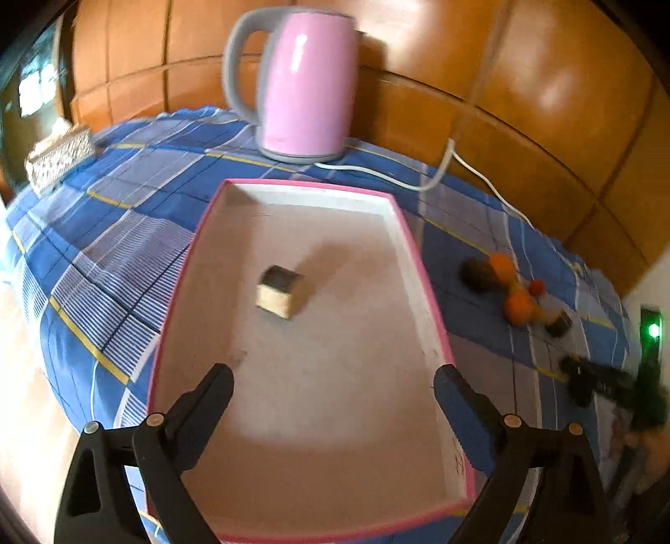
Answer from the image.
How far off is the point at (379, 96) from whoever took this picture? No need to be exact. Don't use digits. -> thirty-eight centimetres
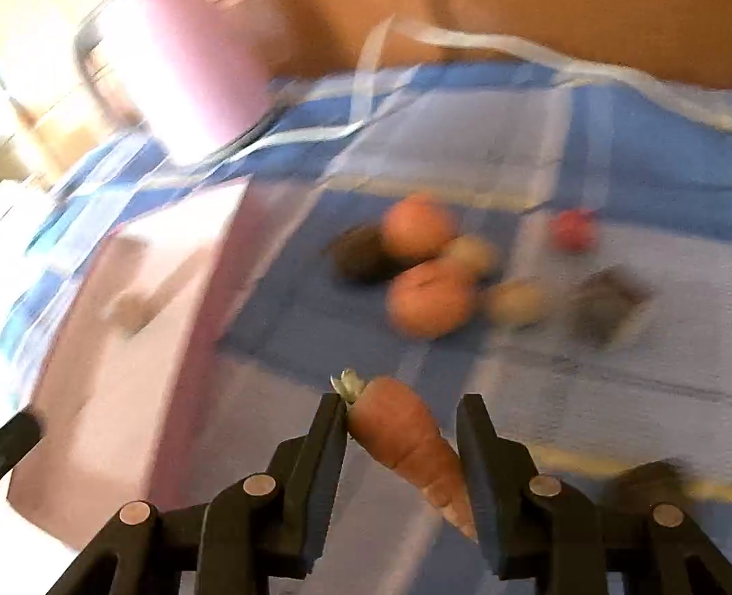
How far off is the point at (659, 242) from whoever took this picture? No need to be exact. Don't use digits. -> twenty centimetres
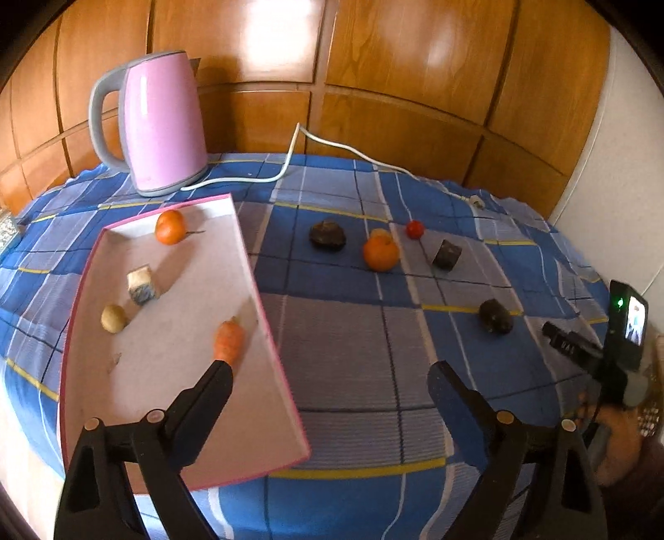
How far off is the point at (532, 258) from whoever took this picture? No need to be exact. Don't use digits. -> thirty-four centimetres
